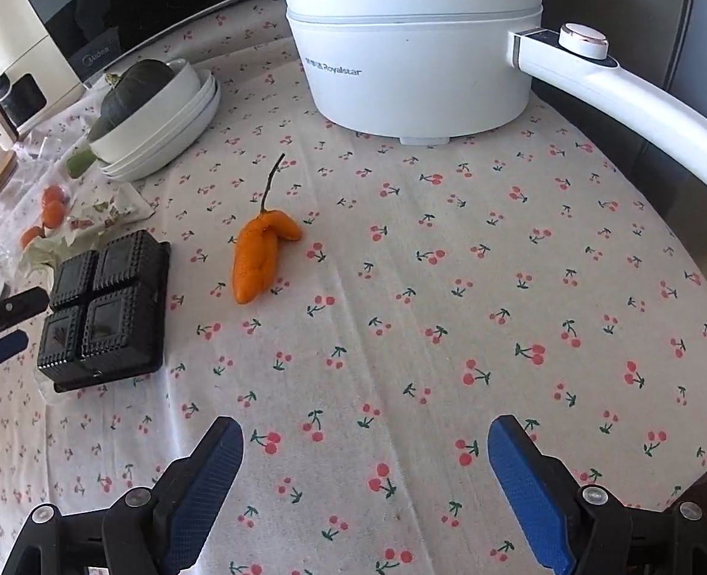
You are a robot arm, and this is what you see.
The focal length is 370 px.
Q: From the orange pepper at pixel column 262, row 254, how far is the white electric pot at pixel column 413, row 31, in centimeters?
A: about 17.9 centimeters
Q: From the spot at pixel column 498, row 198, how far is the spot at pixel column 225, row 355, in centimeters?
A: about 21.6 centimeters
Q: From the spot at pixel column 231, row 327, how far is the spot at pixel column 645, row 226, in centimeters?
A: about 30.9 centimeters
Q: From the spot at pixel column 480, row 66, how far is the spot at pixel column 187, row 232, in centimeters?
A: about 26.4 centimeters
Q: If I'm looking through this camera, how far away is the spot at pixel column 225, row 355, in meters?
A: about 0.219 meters
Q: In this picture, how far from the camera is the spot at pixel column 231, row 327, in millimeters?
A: about 230 millimeters
